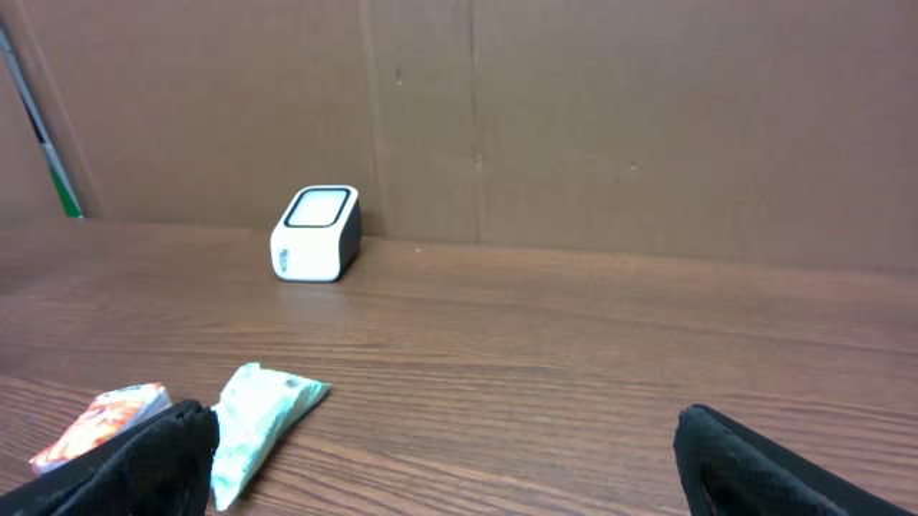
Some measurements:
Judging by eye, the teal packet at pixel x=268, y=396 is 347 mm from the camera.
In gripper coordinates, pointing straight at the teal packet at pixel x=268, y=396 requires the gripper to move down.
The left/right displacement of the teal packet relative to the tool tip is 140 mm left.
